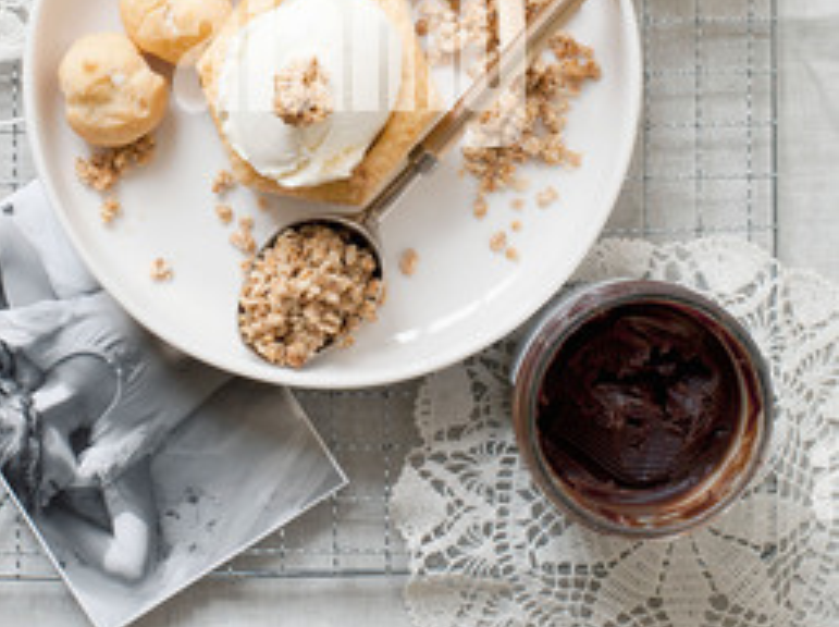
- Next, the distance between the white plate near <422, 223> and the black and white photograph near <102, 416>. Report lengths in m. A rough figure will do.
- 0.13 metres
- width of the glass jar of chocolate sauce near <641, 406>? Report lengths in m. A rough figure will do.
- 0.09 metres
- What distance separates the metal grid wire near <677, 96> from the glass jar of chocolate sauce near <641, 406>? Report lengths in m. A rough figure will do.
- 0.12 metres
